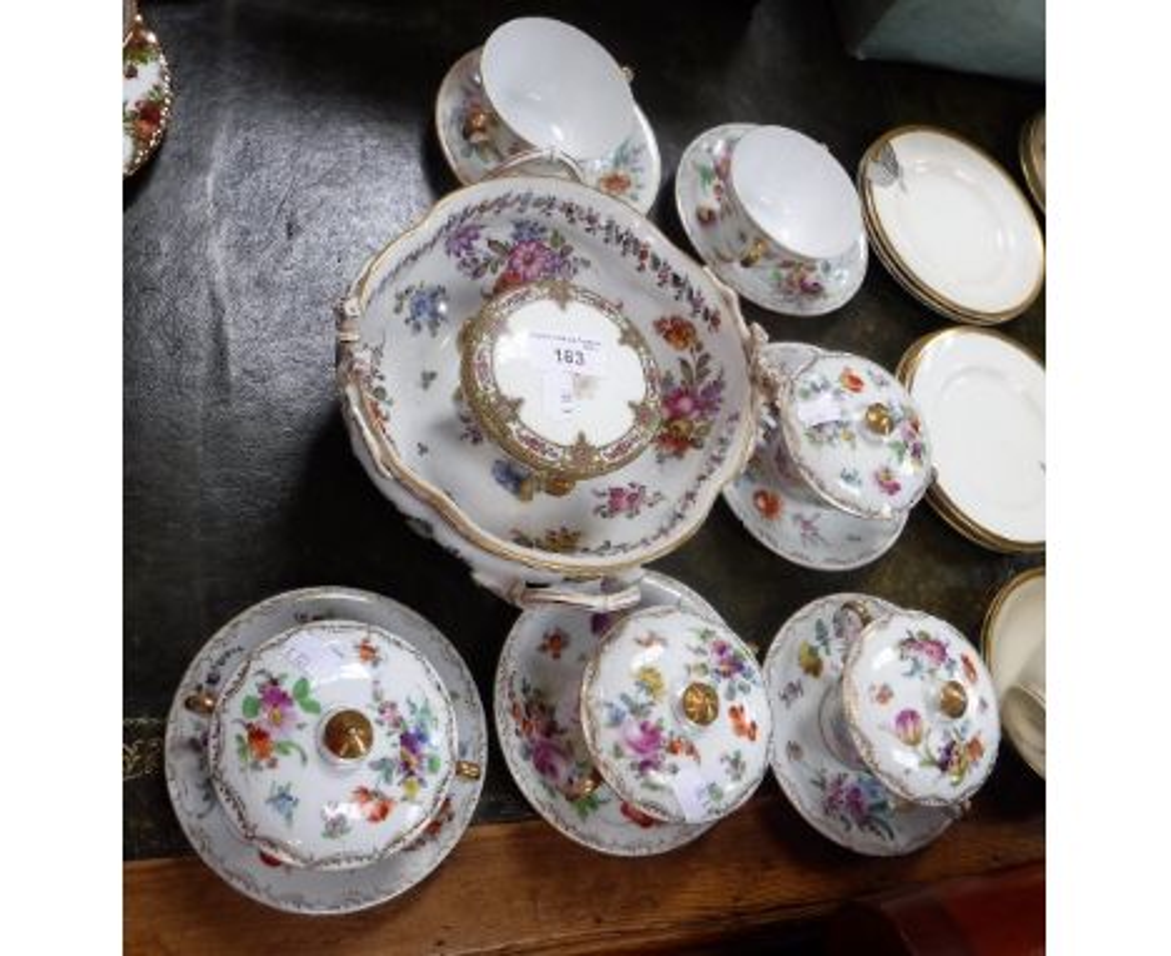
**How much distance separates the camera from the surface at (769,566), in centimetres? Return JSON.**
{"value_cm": 97.5}

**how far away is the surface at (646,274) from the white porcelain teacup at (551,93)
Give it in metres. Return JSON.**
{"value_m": 0.185}

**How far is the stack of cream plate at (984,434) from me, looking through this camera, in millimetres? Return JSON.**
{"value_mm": 1071}

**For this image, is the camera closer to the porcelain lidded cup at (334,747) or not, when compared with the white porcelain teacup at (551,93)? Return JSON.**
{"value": true}

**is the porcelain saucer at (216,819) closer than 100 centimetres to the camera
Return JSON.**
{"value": true}

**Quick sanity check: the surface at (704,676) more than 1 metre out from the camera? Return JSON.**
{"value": false}

